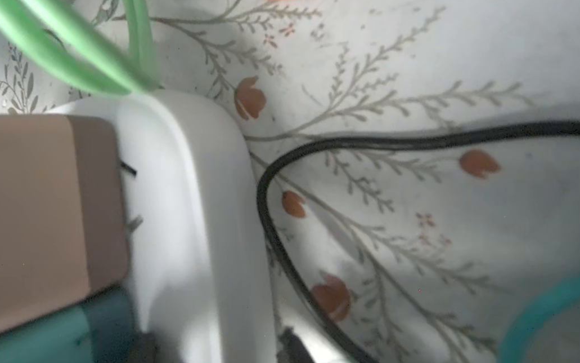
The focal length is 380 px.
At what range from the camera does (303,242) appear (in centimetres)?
11.0

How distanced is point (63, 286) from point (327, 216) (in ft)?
0.219

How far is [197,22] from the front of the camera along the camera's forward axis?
0.377 ft

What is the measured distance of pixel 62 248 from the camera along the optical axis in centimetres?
8.1

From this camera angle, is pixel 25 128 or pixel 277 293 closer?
pixel 25 128

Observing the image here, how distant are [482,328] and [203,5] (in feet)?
0.352

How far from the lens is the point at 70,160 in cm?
8.3

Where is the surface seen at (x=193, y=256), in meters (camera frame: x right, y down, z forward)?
(-0.023, 0.016, 0.089)

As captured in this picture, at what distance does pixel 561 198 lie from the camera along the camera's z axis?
8.7 cm

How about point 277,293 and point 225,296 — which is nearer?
point 225,296

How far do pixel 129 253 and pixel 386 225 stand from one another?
0.066 metres

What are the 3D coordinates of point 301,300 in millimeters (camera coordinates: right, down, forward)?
(2, 28, 105)

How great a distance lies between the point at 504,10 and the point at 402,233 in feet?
0.164

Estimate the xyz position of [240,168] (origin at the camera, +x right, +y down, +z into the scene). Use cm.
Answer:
(-1.4, -0.4, 10.3)

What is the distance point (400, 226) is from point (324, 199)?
0.063ft

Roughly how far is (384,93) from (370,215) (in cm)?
2.8

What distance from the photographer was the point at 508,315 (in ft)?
0.306

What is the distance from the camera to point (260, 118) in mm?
110

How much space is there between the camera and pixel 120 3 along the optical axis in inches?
5.02

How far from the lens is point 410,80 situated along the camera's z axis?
94 millimetres

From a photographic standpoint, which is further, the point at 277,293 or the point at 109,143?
the point at 277,293
